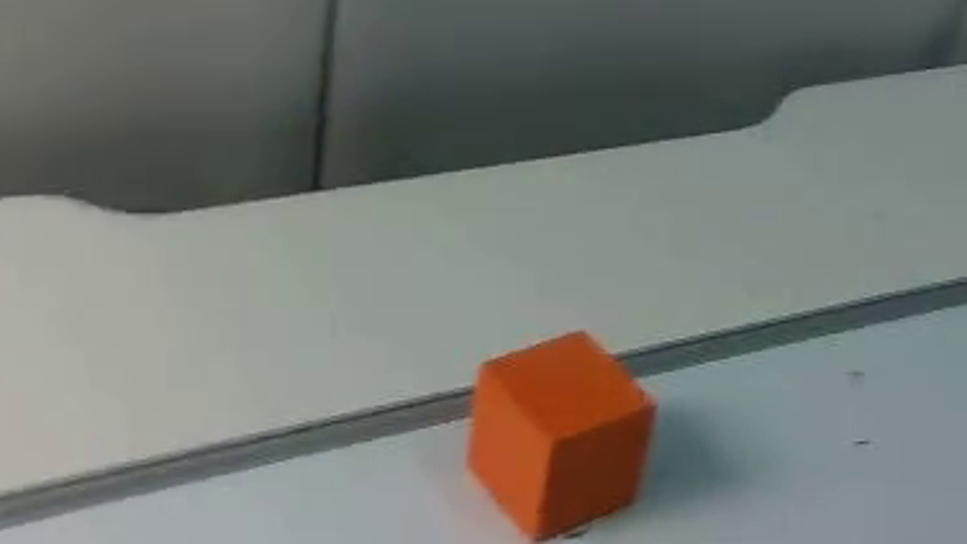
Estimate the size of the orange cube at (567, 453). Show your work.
True size ≈ 6.8 cm
Edge pixels: (532, 346), (589, 519)
Size in the image = sqrt((589 - 532)^2 + (519 - 346)^2) = 182 px
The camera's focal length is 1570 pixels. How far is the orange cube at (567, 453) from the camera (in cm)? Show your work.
Distance from the camera = focal length * true size / size in the image = 1570 * 6.8 / 182 = 58.7 cm
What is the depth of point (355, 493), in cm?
59.1
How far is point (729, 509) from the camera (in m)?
0.606
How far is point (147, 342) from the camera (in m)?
0.655
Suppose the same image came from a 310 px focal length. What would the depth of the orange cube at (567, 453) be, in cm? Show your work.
Distance from the camera = focal length * true size / size in the image = 310 * 6.8 / 182 = 11.6 cm
